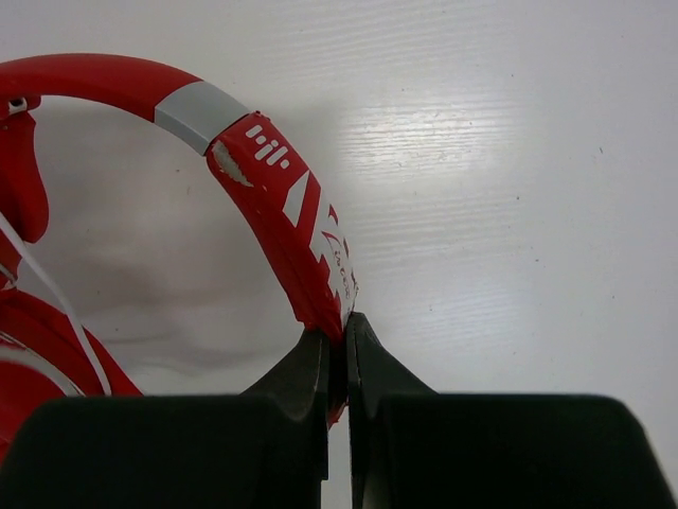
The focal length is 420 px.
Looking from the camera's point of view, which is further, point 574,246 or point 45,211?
point 574,246

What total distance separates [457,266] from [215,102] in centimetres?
19.7

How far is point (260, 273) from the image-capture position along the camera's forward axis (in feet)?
0.839

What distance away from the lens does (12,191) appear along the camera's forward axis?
141mm

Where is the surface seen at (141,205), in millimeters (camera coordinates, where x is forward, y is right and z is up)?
(241, -119, 32)

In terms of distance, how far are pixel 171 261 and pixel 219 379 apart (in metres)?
0.084

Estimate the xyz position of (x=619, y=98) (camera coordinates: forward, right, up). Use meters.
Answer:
(0.240, 0.159, 0.094)

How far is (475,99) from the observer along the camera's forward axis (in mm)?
236

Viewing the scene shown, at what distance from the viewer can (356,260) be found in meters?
0.257

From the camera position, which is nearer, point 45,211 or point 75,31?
point 45,211

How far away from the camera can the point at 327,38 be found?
223mm

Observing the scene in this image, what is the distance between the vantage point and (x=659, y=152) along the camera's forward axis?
25.0 centimetres

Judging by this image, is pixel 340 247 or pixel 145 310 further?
pixel 145 310

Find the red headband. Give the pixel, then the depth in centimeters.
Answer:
(278,175), 10.1 centimeters

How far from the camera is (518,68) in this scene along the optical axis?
0.763 ft

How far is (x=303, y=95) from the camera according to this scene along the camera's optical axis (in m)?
0.230

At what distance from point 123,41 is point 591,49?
25.6 centimetres
